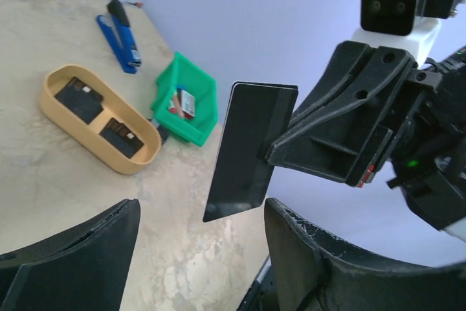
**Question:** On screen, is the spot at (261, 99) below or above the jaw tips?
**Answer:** above

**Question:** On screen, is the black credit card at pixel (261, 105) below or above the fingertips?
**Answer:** above

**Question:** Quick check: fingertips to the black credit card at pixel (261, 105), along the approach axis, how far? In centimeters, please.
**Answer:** 4.4

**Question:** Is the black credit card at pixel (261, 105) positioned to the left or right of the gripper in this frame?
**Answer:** right

